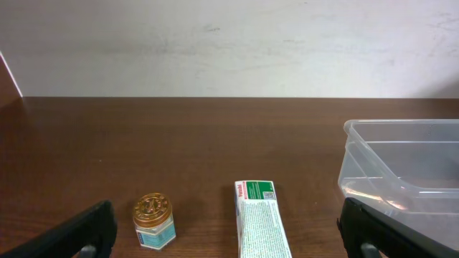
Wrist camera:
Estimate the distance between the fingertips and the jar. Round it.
17 cm

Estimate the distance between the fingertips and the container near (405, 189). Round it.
20 cm

